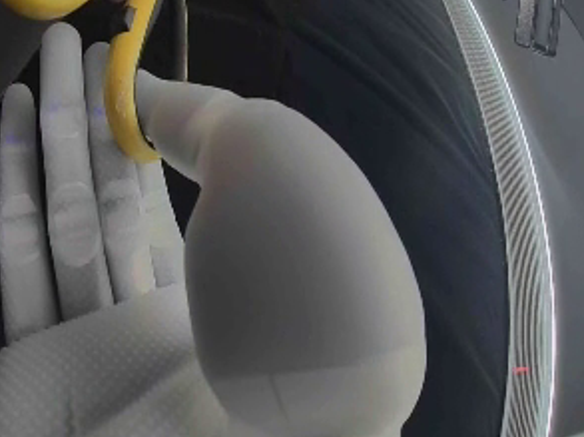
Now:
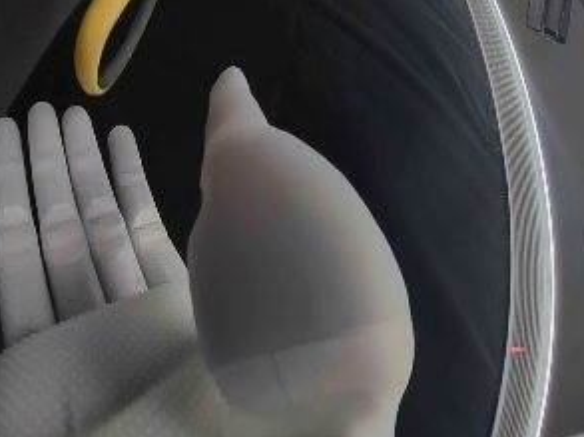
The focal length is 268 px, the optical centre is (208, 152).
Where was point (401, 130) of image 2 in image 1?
[391, 157]
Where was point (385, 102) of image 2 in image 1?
[374, 130]
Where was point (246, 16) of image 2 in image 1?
[232, 48]
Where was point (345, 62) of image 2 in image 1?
[333, 91]
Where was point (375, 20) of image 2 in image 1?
[362, 49]
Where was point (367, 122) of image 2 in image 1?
[356, 151]
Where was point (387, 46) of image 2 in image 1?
[375, 74]
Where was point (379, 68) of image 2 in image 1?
[367, 96]
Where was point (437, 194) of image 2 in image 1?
[429, 219]
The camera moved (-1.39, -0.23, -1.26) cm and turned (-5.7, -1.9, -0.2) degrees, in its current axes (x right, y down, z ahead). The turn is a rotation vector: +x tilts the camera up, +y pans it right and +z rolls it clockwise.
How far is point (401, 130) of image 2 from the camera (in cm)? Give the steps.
Same point in image 1: (391, 157)
Lens distortion: too large to triangulate
Depth ≈ 78.3 cm
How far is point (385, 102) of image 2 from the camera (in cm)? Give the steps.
Same point in image 1: (374, 130)
Lens distortion: too large to triangulate
Depth ≈ 80.2 cm
